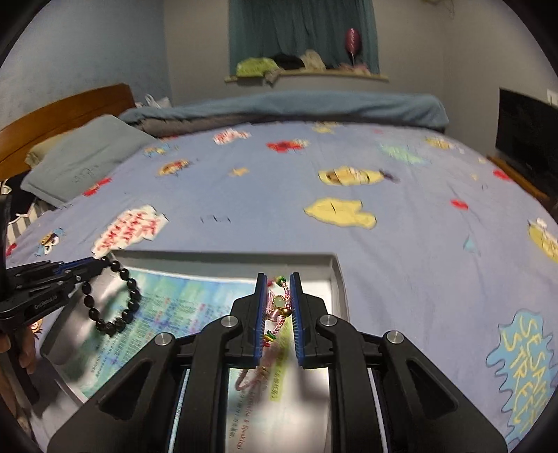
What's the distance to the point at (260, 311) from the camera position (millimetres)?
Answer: Maybe 81 mm.
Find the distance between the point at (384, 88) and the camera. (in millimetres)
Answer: Roughly 1576 mm from the viewpoint.
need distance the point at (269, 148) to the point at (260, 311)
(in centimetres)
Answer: Somewhere around 57.7 cm.
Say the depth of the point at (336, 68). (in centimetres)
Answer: Depth: 183.4 cm.
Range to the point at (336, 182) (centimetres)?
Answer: The camera is 36.8 cm from the point at (336, 182).
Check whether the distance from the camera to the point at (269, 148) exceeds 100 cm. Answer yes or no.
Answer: No.
